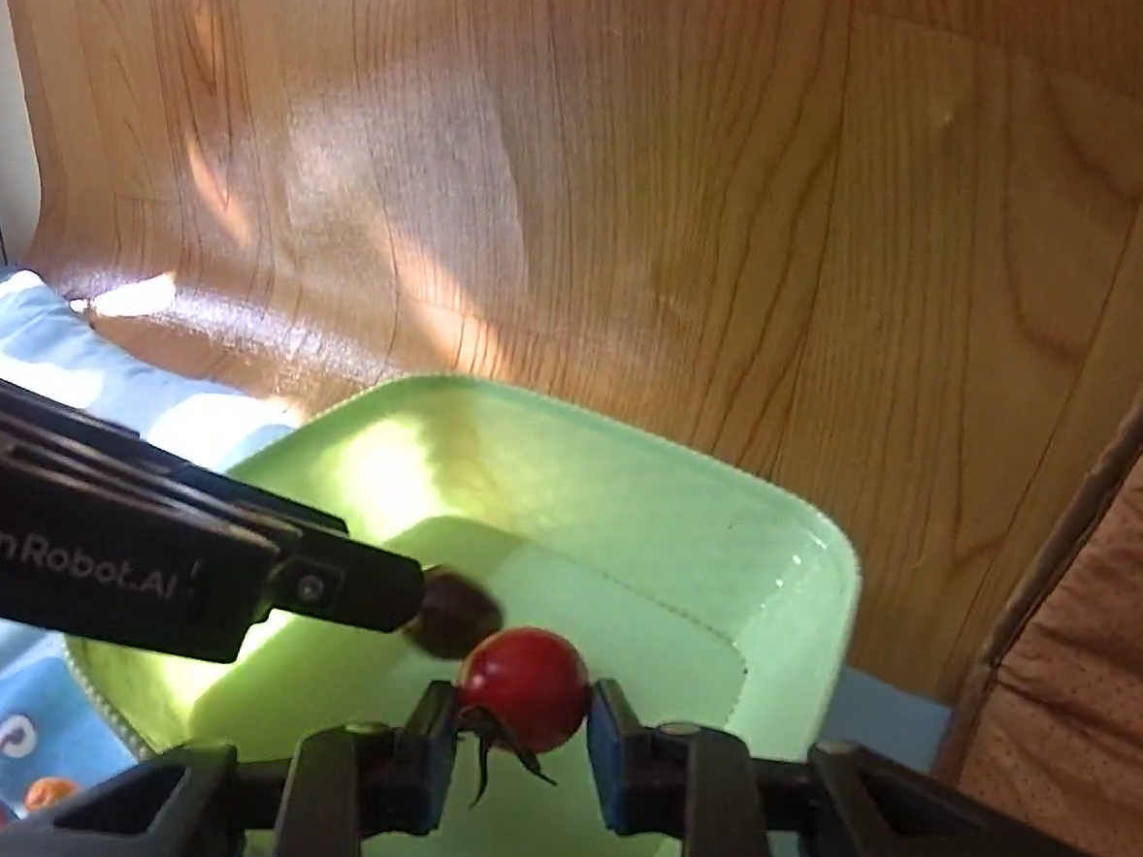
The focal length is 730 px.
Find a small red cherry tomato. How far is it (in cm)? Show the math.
Location: (527, 677)
Edges: (478, 645), (578, 729)
Apparent size = √((578 - 478)² + (729 - 645)²) = 131 px
Real size ≈ 2.5 cm
Depth = focal length · real size / apparent size = 730 · 2.5 / 131 = 13.9 cm
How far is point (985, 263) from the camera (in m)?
0.165
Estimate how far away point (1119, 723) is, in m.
0.179
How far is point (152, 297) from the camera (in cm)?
39.6
